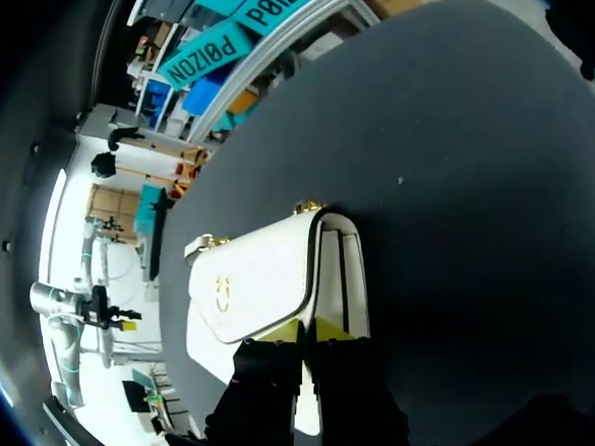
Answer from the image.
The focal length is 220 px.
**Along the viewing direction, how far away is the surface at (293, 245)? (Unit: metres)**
About 0.129 m

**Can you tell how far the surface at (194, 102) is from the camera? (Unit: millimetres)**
About 759 mm

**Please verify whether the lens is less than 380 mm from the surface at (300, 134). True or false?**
True

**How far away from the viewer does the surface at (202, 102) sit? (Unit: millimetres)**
About 767 mm

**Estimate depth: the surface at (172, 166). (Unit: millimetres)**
About 3203 mm

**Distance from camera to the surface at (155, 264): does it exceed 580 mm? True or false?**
True

